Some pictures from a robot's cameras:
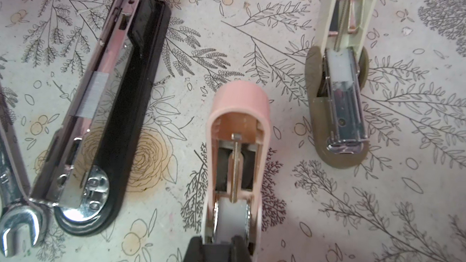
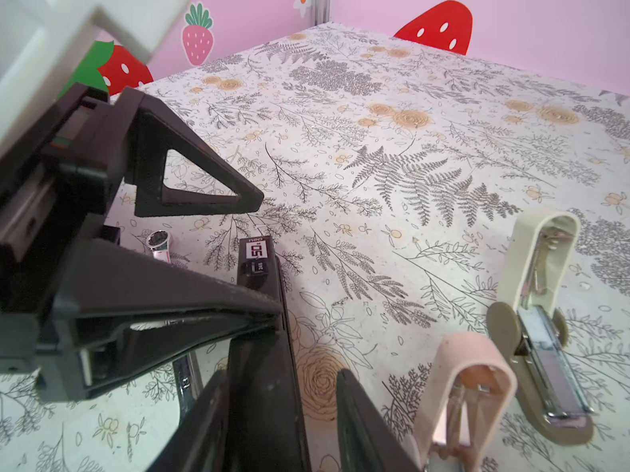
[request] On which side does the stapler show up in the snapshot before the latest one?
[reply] left
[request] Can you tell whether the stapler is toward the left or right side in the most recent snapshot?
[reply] right
